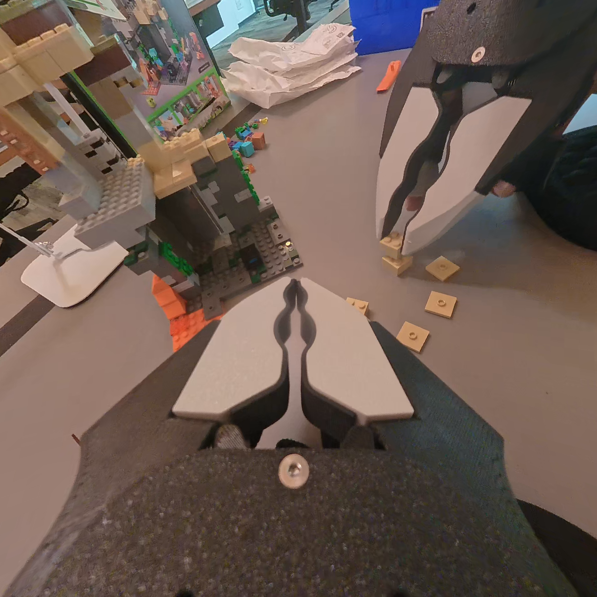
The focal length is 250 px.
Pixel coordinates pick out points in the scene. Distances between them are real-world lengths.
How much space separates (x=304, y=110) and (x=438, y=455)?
481 mm

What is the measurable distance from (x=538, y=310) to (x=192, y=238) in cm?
28.8

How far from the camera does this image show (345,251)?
22.2cm

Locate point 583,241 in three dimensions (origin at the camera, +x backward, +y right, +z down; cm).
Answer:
(-16.7, 19.0, -3.8)

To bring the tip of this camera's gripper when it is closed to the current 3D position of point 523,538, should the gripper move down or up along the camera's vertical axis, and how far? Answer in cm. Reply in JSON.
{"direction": "down", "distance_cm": 5.2}

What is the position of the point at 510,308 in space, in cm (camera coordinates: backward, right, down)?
(-16.1, 13.6, 0.6)

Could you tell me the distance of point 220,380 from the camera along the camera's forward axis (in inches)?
2.81

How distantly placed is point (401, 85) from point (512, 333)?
0.556 feet

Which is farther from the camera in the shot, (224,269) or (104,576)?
(224,269)

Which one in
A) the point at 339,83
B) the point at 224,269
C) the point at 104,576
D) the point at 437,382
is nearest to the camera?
the point at 104,576

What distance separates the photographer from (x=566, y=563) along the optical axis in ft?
0.302

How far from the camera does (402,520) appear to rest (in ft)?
0.141

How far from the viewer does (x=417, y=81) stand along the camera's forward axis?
0.151 metres

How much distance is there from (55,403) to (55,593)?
25.3 centimetres

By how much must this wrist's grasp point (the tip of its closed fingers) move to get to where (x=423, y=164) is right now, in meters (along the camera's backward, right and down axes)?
(-0.042, 0.094, -0.090)

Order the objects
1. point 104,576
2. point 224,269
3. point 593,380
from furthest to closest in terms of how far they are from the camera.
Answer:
point 224,269 → point 593,380 → point 104,576

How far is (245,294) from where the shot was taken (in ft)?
0.741

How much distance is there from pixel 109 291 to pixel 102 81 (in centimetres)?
19.7

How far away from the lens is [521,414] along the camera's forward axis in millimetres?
131

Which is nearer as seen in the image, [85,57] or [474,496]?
[474,496]

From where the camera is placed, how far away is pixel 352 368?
76mm

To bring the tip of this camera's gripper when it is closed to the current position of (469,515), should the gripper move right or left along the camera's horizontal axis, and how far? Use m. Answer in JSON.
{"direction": "right", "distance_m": 0.031}

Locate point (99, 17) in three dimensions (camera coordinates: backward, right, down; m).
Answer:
(-0.263, -0.209, -0.295)

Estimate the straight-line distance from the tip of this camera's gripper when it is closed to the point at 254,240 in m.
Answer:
0.129

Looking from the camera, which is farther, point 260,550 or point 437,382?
point 437,382

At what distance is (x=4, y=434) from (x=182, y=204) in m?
0.245

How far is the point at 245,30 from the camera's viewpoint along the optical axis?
13.837 feet
